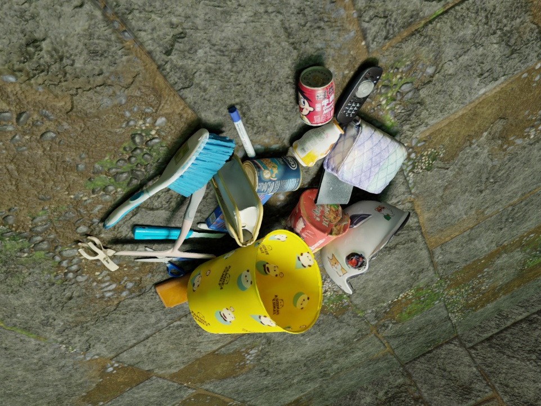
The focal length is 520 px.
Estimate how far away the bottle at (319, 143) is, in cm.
107.0
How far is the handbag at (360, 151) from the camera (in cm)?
114.8
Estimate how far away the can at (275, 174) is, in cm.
108.2
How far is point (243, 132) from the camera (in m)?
1.00
